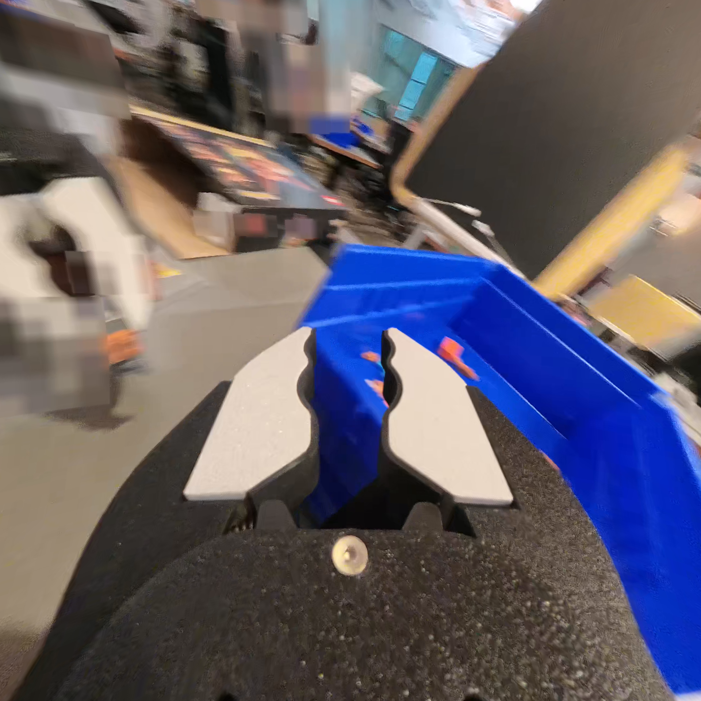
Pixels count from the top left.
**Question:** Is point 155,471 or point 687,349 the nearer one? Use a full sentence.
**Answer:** In the depth comparison of point 155,471 and point 687,349, the closer one is point 155,471.

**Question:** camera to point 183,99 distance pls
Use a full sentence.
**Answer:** Relative to the camera, point 183,99 sits at a depth of 314.9 centimeters.

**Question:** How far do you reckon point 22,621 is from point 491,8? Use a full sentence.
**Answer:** The estimated distance from point 491,8 to point 22,621 is 718.6 centimeters.

